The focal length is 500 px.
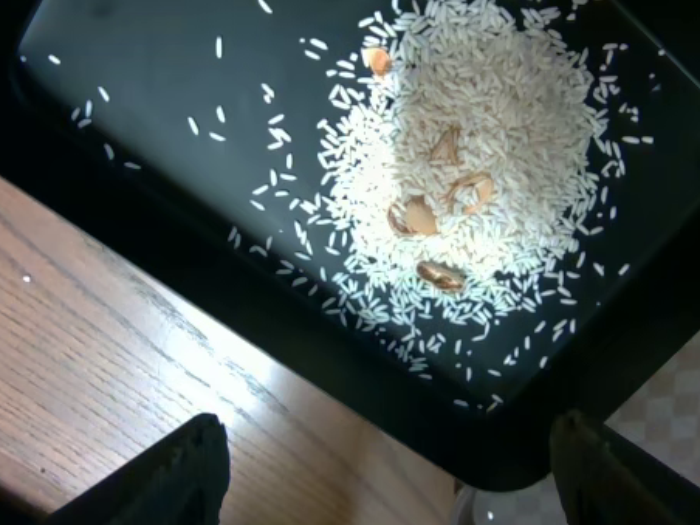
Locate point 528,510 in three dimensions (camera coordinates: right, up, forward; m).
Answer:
(0.091, -0.126, 0.248)

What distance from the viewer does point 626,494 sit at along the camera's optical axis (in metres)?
0.059

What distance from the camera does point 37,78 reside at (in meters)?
0.199

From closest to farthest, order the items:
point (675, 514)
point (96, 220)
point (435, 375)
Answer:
point (675, 514) → point (96, 220) → point (435, 375)

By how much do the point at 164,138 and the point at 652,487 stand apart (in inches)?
7.74

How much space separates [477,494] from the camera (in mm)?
247

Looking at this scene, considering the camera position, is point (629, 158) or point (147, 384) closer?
point (629, 158)

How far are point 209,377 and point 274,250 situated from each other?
0.072m

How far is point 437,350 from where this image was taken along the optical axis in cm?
22.4

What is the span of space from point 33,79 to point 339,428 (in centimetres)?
19.4

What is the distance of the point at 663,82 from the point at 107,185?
219 mm

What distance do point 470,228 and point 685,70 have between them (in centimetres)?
10.1

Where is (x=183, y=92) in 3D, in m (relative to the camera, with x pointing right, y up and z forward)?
(-0.063, 0.065, 0.197)

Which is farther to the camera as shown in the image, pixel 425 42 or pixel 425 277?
pixel 425 277

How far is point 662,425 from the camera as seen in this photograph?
229 millimetres

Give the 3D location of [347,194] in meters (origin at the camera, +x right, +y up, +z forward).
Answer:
(-0.001, 0.027, 0.204)

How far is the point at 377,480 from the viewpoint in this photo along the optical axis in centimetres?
25.2

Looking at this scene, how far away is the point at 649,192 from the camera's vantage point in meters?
0.197

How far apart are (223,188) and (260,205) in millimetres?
16

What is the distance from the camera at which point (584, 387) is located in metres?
0.206

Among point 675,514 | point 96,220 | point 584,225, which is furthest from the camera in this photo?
point 584,225

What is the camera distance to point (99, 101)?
0.656ft

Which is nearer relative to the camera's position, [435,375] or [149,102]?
[149,102]
